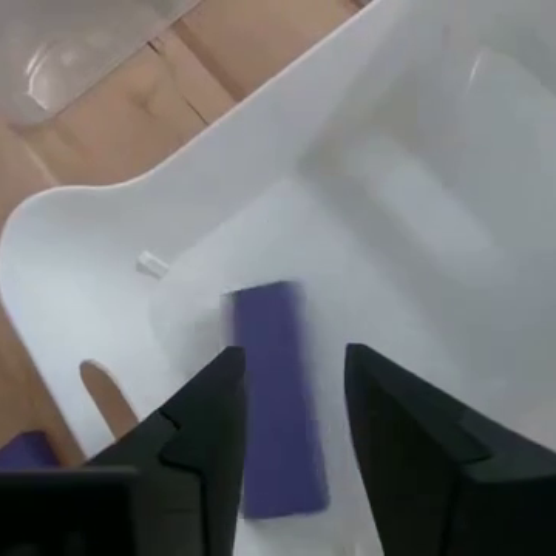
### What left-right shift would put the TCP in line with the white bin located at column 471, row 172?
7.1 centimeters to the right

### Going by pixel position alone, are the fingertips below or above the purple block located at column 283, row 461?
above

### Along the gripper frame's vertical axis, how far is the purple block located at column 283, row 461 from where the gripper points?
5.9 centimeters down

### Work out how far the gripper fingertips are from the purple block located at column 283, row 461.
about 7.0 centimeters

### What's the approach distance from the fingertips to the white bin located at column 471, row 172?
about 9.4 centimeters

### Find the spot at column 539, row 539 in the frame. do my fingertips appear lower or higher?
higher

